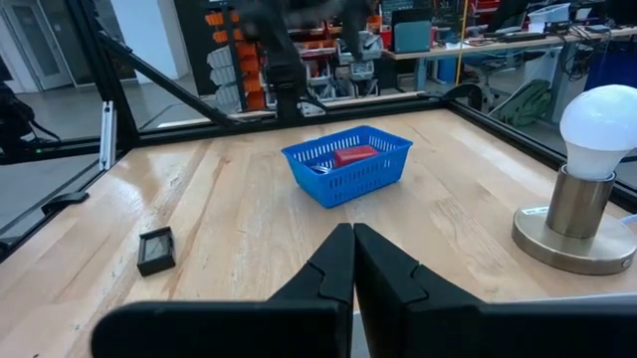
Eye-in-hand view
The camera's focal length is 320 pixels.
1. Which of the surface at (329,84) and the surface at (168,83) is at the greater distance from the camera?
The surface at (329,84) is the farther one.
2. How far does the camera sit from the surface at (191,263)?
Around 34.6 cm.
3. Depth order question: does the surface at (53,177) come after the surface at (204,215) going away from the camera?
yes
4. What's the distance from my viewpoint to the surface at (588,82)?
Somewhere near 254.4 cm.
